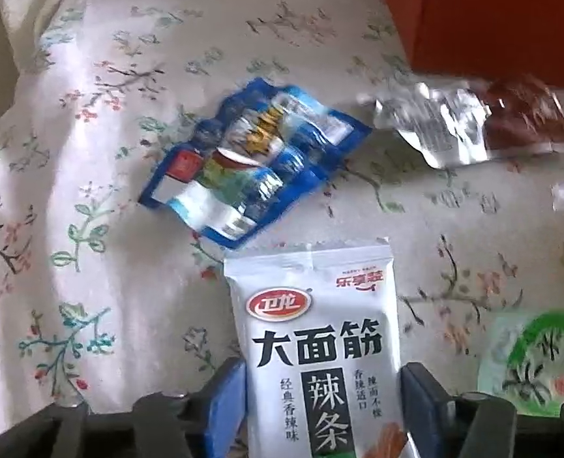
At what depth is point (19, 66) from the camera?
1.208ft

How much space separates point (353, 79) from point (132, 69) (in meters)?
0.125

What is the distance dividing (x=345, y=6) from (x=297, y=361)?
0.252 m

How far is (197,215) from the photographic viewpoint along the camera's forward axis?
191mm

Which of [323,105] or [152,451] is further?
[323,105]

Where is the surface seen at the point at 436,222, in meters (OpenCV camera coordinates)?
(0.066, -0.003, 0.201)

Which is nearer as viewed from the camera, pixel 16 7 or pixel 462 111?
pixel 462 111

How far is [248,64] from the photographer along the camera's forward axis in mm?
262

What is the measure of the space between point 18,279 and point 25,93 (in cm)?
12.0

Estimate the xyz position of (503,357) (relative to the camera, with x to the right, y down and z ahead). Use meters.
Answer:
(0.079, 0.046, 0.158)

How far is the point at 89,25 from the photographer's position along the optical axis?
0.290 m

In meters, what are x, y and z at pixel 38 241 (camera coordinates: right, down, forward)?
(-0.110, 0.004, 0.200)

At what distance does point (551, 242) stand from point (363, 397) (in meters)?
0.121

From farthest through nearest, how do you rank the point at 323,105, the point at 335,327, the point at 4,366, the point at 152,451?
the point at 323,105, the point at 4,366, the point at 335,327, the point at 152,451

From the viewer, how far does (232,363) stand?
5.61 inches

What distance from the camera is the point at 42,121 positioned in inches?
9.32

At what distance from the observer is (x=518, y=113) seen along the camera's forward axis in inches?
8.64

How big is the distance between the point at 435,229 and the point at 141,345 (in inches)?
5.05

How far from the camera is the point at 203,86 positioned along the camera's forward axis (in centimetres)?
25.0

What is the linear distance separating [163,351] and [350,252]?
0.255 ft

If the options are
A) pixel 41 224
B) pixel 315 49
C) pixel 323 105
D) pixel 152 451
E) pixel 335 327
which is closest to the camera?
pixel 152 451

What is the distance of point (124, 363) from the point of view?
0.559 feet

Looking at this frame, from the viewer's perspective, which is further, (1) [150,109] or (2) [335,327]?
(1) [150,109]
